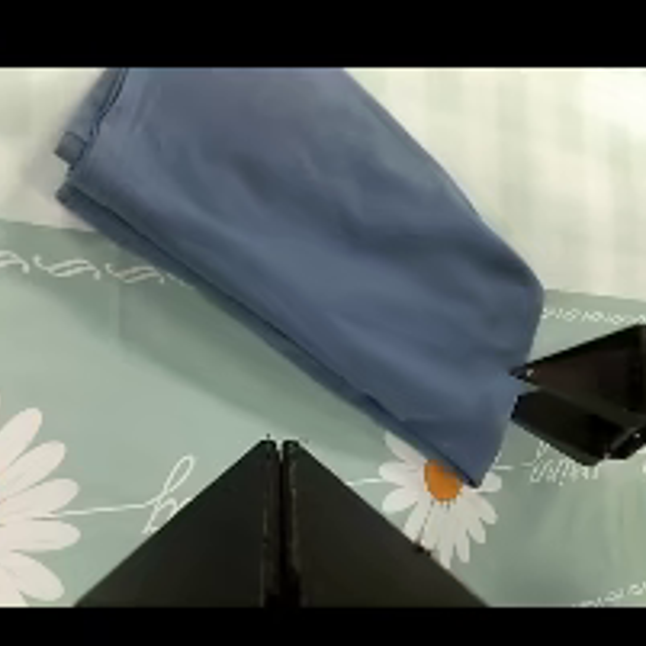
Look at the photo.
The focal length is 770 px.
<question>i need the depth for the surface at x=419, y=152
Measure in centimetres. Reply in plain English.</question>
<answer>Roughly 48.1 centimeters.</answer>
<question>Quick check: how far is the surface at x=602, y=252 from the surface at x=85, y=130 (centimetres)? Reply in plain English.</question>
<answer>That's roughly 46.0 centimeters.</answer>
<question>what depth is the surface at x=85, y=130 at
Measure in centimetres. Reply in plain English.</question>
<answer>It's roughly 36.6 centimeters from the lens.</answer>
<question>What's the distance to the surface at x=43, y=306 from the camera position (centimetres)? Reply in plain English.</question>
<answer>Its depth is about 35.2 centimeters.</answer>
<question>distance camera the surface at x=11, y=114
Measure in centimetres. Reply in plain English.</question>
<answer>Looks like 35.4 centimeters.</answer>
<question>Check: the surface at x=284, y=94 nearer than 60 centimeters to camera? Return a boolean.</question>
<answer>true</answer>
<question>the depth at the surface at x=429, y=432 (centimetres)? Reply in plain English.</question>
<answer>Somewhere near 48.5 centimeters.</answer>
